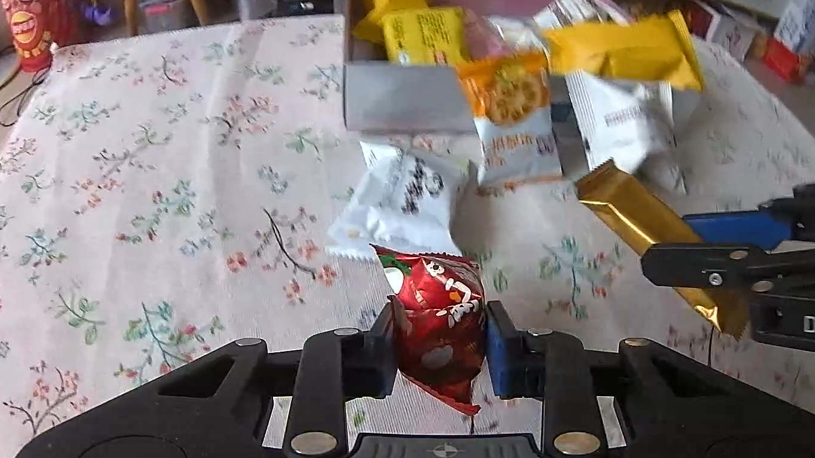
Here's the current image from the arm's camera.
In a list sorted by increasing x-coordinate, would an object exactly at the image centre come before or after the yellow bag located at x=619, y=54?
a. after
b. before
Answer: b
Suppose something hits the gold bar on the side next to the white packet located at x=398, y=204. Does the gold bar move right or left in the image?
a. left
b. right
Answer: b
Scanning the image left to right, which of the gold bar or the white packet located at x=398, y=204 would the arm reach last?
a. the gold bar
b. the white packet
Answer: a
For which would a laser rangefinder at the camera measure a shorter light flight time: the red snack packet located at x=439, y=306 or the gold bar?
a. the red snack packet
b. the gold bar
Answer: a
